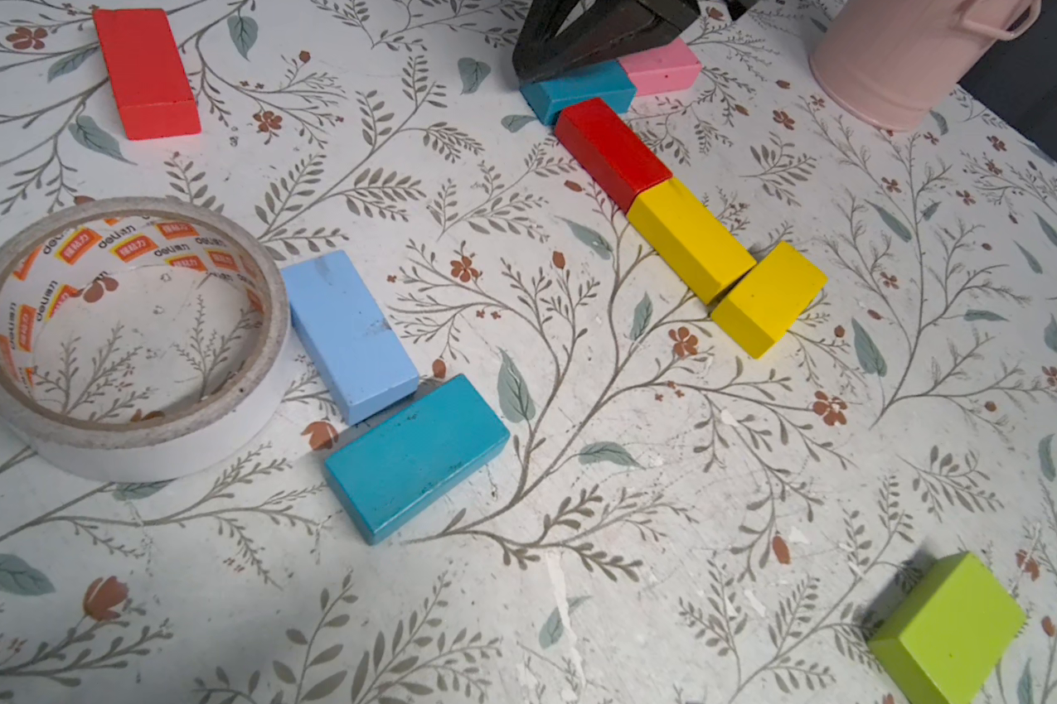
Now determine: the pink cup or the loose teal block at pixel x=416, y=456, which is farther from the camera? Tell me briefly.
That's the pink cup.
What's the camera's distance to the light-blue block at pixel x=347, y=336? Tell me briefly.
About 0.203 metres.
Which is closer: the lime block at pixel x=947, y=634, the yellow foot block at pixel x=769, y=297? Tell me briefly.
The lime block, by the look of it.
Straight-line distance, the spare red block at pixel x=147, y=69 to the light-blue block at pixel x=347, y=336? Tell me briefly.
About 0.148 metres, straight-line.
